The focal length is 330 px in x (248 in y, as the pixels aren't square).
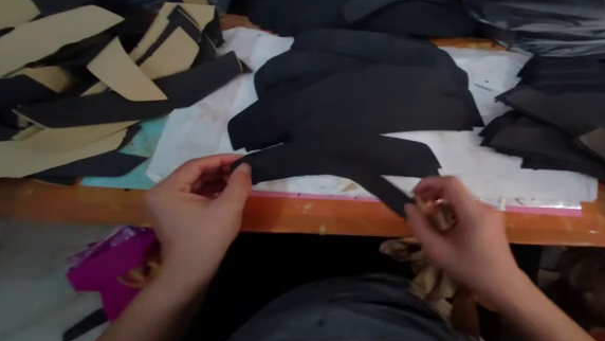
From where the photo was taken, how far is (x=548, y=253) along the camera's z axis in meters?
1.079

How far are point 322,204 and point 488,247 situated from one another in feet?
0.593

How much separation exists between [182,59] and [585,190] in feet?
1.690

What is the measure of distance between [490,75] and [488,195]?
8.42 inches

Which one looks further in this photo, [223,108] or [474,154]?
[223,108]

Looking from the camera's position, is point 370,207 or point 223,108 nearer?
point 370,207

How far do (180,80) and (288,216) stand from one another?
0.774 feet

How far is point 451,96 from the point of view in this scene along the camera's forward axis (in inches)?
14.17

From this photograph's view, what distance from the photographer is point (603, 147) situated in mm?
297

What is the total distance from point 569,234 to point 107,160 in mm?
509

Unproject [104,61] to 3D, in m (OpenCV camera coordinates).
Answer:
(-0.193, -0.148, 0.387)

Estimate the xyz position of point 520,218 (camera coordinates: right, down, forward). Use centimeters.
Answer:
(24.1, 7.6, 33.7)

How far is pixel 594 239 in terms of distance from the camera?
12.68 inches

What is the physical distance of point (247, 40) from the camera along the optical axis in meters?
0.436

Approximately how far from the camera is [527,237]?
32.8 centimetres

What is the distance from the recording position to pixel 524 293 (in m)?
0.245

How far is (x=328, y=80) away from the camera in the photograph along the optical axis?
14.29 inches

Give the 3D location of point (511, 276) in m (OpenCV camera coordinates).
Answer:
(0.163, 0.113, 0.245)

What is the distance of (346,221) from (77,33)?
1.315 feet

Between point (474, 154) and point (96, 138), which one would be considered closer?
point (474, 154)

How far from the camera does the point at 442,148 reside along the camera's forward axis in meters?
0.373
